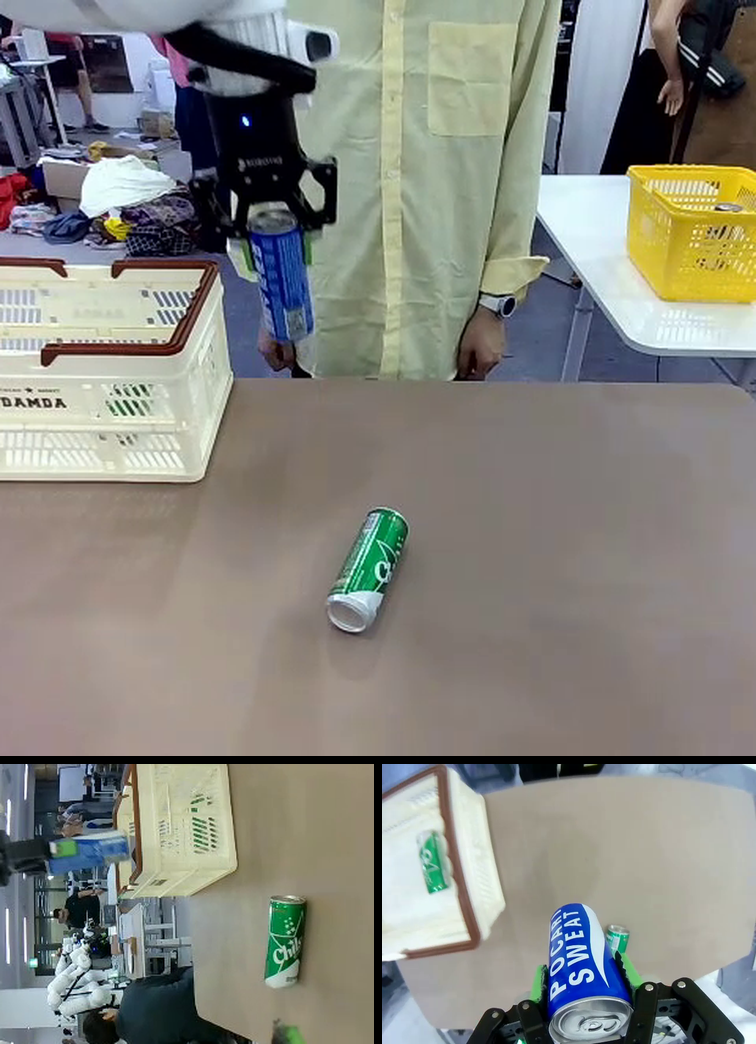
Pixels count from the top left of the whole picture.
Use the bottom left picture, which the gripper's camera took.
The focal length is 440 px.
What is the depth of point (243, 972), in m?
0.874
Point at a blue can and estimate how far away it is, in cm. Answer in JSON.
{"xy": [86, 849], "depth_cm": 66.2}
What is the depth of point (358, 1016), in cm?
50.3
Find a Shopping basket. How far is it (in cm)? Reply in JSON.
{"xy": [179, 836], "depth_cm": 85.1}
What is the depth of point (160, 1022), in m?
1.878
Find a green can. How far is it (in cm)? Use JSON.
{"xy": [285, 942], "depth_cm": 61.7}
